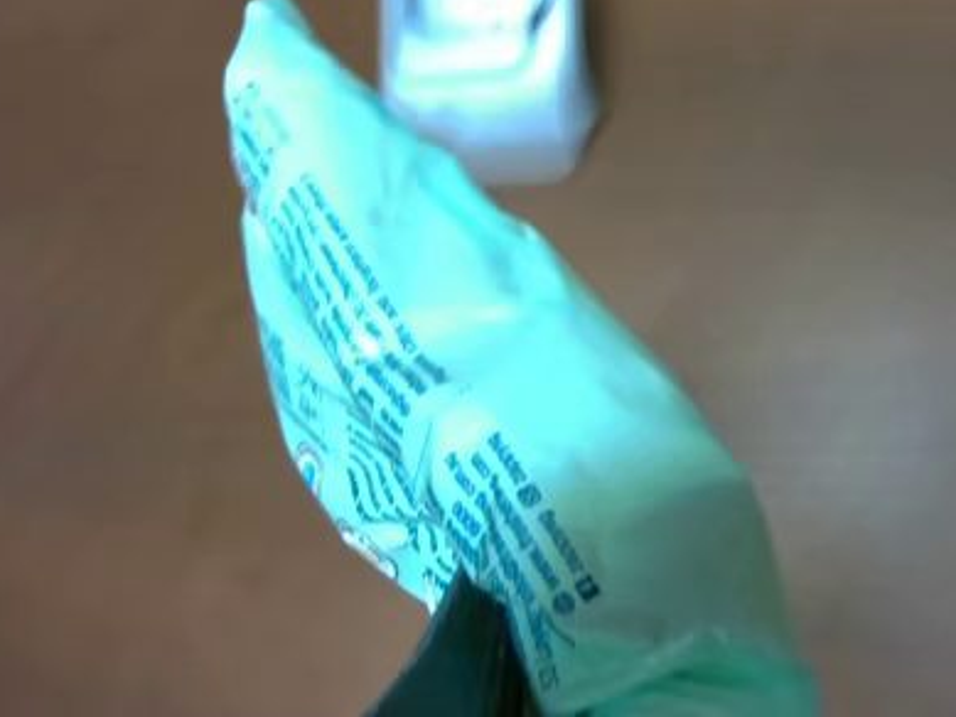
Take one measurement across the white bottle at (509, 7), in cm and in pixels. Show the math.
Actual size ~ 9.5 cm
Opposite edges: (383, 16), (581, 2)
Size in the image = sqrt((581 - 383)**2 + (16 - 2)**2) = 198 px
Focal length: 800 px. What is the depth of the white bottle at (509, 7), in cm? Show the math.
Distance = focal length * actual size / size in the image = 800 * 9.5 / 198 = 38.4 cm
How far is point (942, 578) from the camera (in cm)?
30.1
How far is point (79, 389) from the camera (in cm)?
43.9
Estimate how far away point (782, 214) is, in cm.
36.6
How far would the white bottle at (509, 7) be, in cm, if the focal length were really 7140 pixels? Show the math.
Distance = focal length * actual size / size in the image = 7140 * 9.5 / 198 = 342.6 cm
